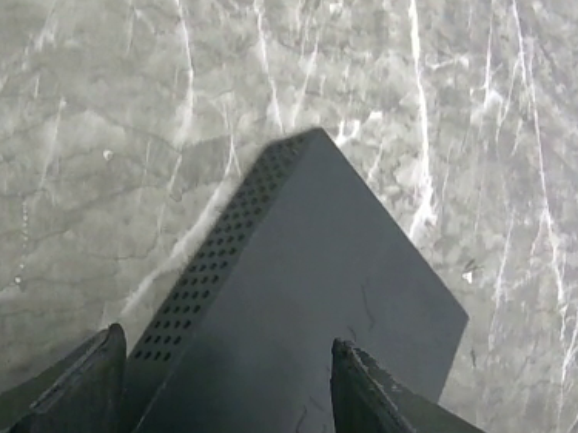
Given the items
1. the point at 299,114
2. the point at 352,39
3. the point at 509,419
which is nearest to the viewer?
the point at 299,114

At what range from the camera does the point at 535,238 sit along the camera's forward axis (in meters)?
0.33

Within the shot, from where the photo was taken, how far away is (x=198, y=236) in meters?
0.18

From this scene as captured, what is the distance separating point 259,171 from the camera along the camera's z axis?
19.3 cm

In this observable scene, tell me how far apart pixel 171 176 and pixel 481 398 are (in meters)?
0.18

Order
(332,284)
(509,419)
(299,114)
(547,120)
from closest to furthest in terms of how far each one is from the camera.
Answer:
(332,284) → (299,114) → (509,419) → (547,120)

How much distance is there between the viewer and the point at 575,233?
0.36 metres

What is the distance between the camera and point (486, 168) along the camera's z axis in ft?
1.00

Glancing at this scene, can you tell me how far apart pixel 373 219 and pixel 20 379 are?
114mm

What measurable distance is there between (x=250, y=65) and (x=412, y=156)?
0.09 meters

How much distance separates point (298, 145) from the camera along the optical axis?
0.619 ft

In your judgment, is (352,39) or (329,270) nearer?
(329,270)

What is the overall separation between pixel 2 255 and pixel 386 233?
11.5cm

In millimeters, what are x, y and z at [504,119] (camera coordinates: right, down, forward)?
(111, -49, 324)

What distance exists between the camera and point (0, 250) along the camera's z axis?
0.14 meters

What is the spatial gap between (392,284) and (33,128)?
0.12m

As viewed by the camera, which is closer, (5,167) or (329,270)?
(5,167)

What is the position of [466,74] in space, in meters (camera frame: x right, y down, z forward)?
(0.085, -0.067, 0.303)

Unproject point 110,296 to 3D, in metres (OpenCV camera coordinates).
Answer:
(-0.049, 0.022, 0.161)

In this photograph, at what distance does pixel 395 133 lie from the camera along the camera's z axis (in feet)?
0.85

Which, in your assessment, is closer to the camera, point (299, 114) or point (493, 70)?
point (299, 114)

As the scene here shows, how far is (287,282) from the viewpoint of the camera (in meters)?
0.17

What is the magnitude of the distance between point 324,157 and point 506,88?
0.600ft
